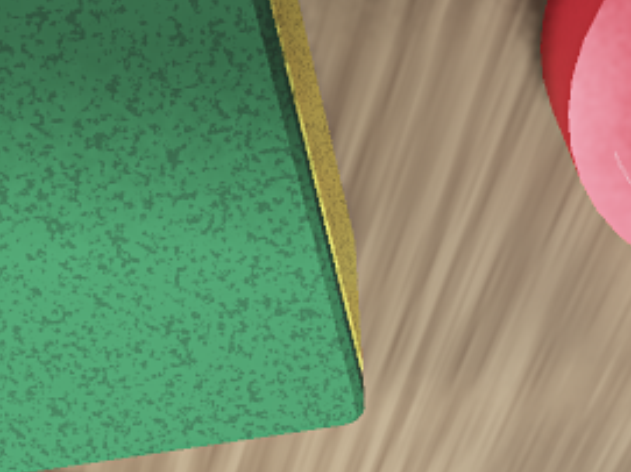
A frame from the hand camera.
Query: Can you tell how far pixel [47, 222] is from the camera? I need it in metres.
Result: approximately 0.12 m
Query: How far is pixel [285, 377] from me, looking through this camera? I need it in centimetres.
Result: approximately 13 cm
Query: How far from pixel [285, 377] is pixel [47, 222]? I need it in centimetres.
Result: approximately 3 cm
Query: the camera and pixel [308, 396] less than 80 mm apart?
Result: nope
